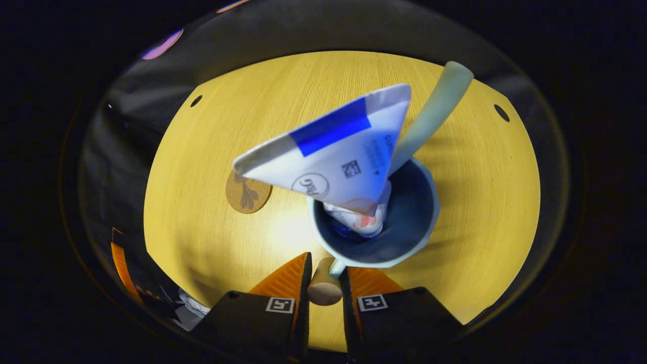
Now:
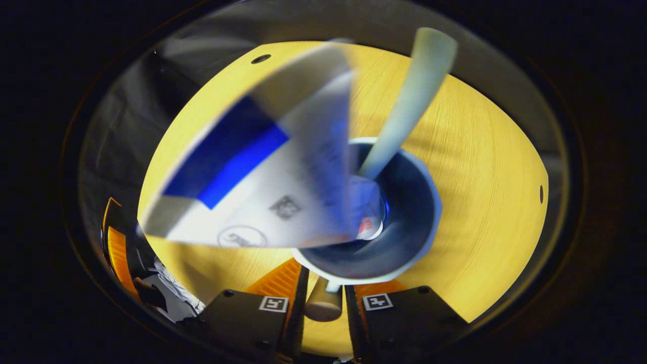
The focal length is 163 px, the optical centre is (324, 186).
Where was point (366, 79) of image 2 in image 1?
[249, 90]
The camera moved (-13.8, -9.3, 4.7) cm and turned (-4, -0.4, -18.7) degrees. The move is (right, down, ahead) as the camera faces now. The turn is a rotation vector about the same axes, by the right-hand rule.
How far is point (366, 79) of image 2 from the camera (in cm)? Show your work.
In image 1: (249, 90)
Lens distortion: too large to triangulate
Estimated depth ~ 19.8 cm
